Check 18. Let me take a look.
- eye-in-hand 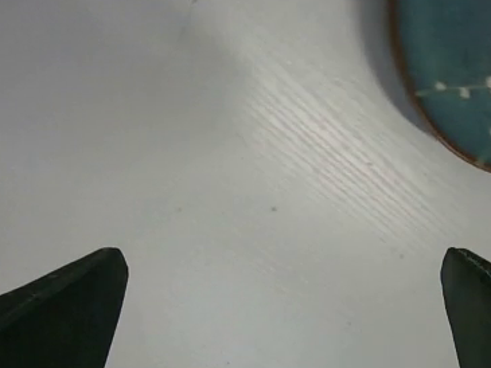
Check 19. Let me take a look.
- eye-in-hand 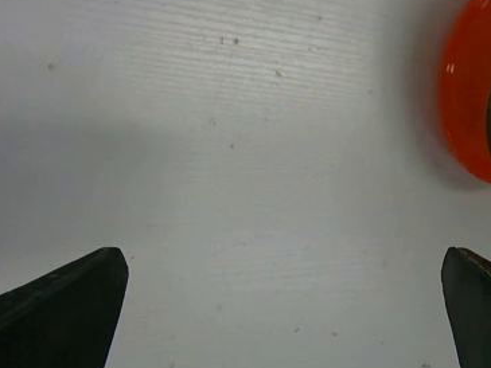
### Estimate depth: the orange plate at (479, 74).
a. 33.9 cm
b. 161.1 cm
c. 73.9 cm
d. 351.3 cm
a

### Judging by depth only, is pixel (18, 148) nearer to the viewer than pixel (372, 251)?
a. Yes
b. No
a

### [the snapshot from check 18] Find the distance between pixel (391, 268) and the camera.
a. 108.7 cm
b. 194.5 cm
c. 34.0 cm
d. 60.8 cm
c

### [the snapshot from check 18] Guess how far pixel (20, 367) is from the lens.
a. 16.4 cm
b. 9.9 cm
b

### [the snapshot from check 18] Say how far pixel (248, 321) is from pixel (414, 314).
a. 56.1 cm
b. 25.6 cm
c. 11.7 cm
c

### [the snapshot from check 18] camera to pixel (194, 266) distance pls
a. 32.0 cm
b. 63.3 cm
a

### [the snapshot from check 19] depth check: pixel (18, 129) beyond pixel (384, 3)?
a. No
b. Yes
a

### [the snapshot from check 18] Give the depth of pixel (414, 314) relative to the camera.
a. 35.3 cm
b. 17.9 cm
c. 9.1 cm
a

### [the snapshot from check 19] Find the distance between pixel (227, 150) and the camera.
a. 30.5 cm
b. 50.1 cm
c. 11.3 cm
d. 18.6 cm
a

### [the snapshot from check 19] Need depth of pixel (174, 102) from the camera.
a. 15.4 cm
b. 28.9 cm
b

